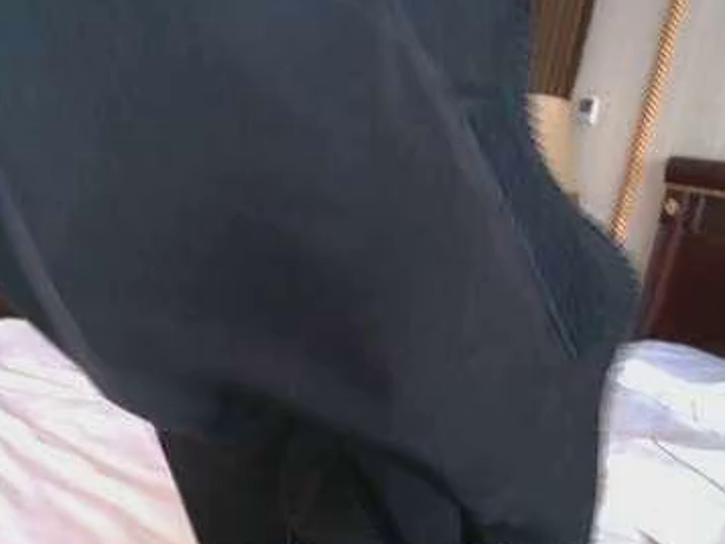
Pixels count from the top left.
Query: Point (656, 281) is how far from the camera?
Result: 7.9 ft.
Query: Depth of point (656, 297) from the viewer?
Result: 7.9 ft.
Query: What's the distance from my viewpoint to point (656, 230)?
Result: 8.0 ft.
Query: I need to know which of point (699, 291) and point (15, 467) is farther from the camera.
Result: Point (699, 291).
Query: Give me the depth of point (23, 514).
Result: 2.6 ft.
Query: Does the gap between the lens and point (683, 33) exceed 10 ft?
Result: No.
